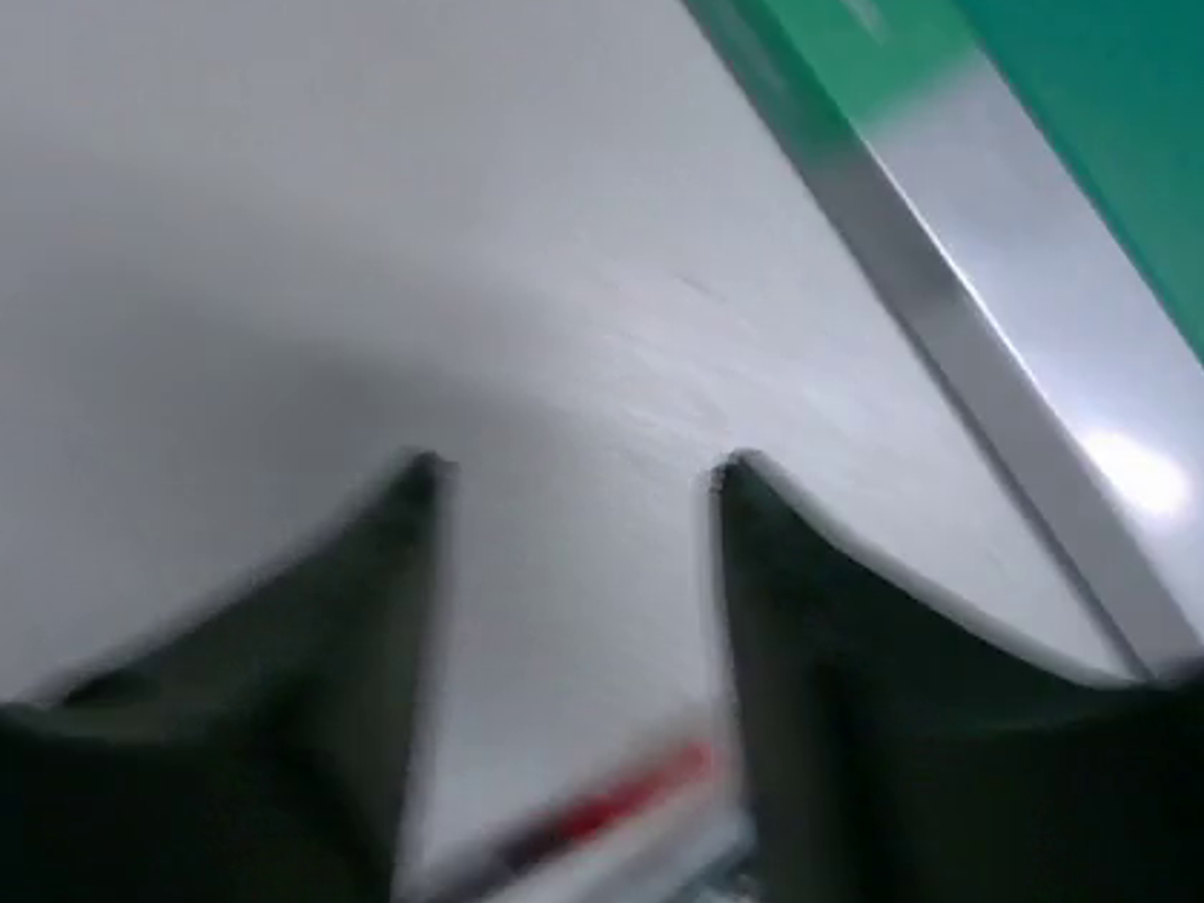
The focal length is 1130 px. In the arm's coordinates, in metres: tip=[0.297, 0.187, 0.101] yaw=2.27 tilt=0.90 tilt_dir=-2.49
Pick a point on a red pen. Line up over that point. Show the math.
Red pen: pixel (603, 821)
Going straight down, the gripper lands at: (551, 429)
Gap right in the image ≈ 0.011 m
Gap up in the image ≈ -0.090 m
Image right, in the arm's axes = (cos(yaw), sin(yaw)) = (cos(2.27), sin(2.27)) = (-0.644, 0.765)
Image up, in the arm's axes = (-sin(yaw), cos(yaw)) = (-0.765, -0.644)
Move = gap right * image right + gap up * image up = 0.011 * (-0.644, 0.765) + (-0.090) * (-0.765, -0.644) = (0.062, 0.066) m
Goal = tip + move = (0.297, 0.187) + (0.062, 0.066) = (0.359, 0.253) m
Distance to move = sqrt(0.062^2 + 0.066^2) = 0.091 m
Lined up already (within 0.02 m)? 0.091 >= 0.02, so no
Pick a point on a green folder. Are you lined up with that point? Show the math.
Green folder: pixel (1148, 4)
Going straight down, the gripper lands at: (551, 429)
Gap right in the image ≈ 0.140 m
Gap up in the image ≈ 0.097 m
Image right, in the arm's axes = (cos(yaw), sin(yaw)) = (cos(2.27), sin(2.27)) = (-0.644, 0.765)
Image up, in the arm's axes = (-sin(yaw), cos(yaw)) = (-0.765, -0.644)
Move = gap right * image right + gap up * image up = 0.140 * (-0.644, 0.765) + 0.097 * (-0.765, -0.644) = (-0.164, 0.045) m
Goal = tip + move = (0.297, 0.187) + (-0.164, 0.045) = (0.133, 0.232) m
Distance to move = sqrt((-0.164)^2 + 0.045^2) = 0.170 m
Lined up (within 0.02 m)? 0.170 >= 0.02, so no
